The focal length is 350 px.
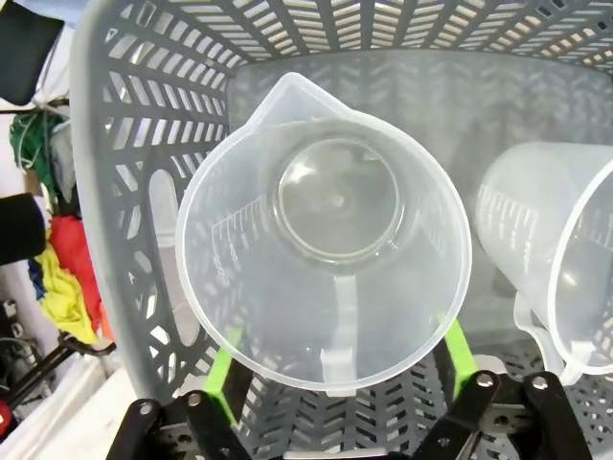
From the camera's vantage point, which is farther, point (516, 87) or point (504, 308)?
point (504, 308)

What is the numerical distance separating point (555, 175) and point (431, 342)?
82mm

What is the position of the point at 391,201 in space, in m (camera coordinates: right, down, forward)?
(0.050, -0.020, 0.205)

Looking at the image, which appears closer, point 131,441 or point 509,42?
point 131,441

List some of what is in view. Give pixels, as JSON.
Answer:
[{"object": "clear measuring jug", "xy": [326, 229]}]

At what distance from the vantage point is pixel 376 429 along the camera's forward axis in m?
0.170

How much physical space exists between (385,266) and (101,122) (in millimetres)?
154

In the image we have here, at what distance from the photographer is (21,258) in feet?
2.908

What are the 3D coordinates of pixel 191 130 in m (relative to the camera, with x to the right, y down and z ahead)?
(-0.060, -0.053, 0.164)

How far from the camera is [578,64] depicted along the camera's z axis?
0.525 feet

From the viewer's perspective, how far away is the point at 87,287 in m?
1.087

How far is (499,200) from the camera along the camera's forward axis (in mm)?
157

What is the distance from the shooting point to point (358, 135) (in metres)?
0.188

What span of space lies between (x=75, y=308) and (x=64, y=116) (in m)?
0.735

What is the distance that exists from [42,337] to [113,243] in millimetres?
2184

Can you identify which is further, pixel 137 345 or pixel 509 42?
pixel 509 42

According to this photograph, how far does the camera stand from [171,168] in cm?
14.8

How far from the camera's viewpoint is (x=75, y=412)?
46.36 inches
